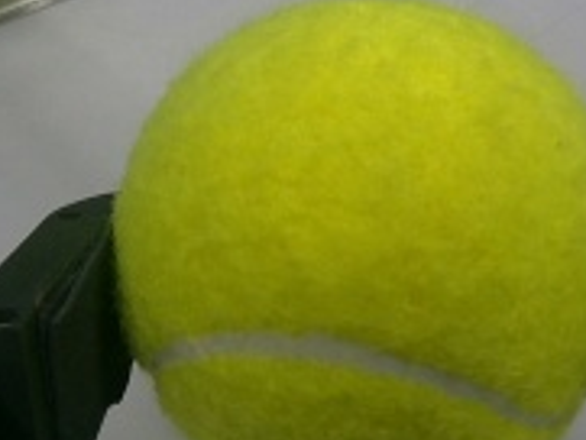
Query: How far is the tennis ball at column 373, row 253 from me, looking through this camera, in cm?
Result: Its depth is about 5.8 centimeters.
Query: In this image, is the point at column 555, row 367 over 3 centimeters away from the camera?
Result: Yep.
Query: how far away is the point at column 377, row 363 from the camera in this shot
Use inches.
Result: It's roughly 2.4 inches from the lens.
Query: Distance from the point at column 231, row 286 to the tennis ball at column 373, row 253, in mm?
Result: About 13 millimeters.
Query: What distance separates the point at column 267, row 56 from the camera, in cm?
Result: About 6.6 centimeters from the camera.
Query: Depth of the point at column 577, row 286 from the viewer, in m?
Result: It's roughly 0.064 meters from the lens.
